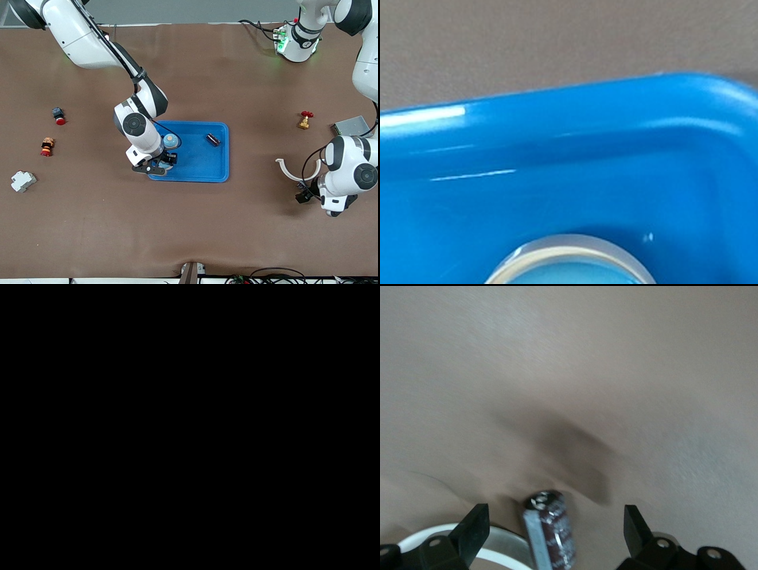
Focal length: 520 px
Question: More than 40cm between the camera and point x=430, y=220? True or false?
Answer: False

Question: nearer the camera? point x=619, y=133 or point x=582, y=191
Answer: point x=619, y=133

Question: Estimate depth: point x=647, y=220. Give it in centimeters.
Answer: 16.9

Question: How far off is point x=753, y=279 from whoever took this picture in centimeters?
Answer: 15.1

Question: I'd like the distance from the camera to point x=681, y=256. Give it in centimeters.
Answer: 16.8

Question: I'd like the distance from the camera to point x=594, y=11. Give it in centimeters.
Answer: 17.1

